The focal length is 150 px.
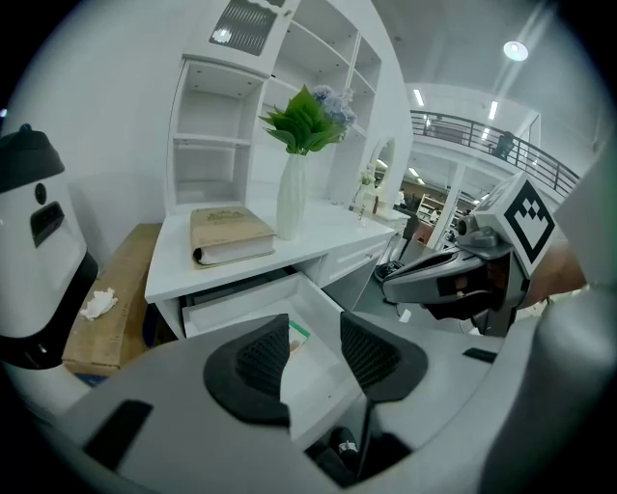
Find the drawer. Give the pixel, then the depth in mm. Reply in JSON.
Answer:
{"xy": [232, 307], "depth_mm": 329}

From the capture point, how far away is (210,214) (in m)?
0.324

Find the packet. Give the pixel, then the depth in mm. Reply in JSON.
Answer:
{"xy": [297, 332], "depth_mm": 342}

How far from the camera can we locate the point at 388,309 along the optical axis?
1.305 m

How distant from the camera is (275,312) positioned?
402 millimetres

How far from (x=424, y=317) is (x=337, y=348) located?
1.636 metres

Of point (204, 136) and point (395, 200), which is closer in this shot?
point (204, 136)

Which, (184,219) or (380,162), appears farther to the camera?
(380,162)

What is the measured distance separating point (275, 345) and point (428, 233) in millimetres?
5205

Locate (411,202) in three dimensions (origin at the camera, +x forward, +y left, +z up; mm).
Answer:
(4272, -3552, 1542)

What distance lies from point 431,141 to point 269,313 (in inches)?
216.47

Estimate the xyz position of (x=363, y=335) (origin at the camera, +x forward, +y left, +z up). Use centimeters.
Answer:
(6.7, -2.9, -4.7)

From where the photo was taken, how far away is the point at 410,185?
418.5cm

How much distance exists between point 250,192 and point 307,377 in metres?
0.830

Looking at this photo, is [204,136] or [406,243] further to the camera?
[406,243]

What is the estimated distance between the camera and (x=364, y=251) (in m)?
0.601

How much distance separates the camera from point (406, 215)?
1.751 meters

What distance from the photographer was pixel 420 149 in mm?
3232

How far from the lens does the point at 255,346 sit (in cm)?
6.2
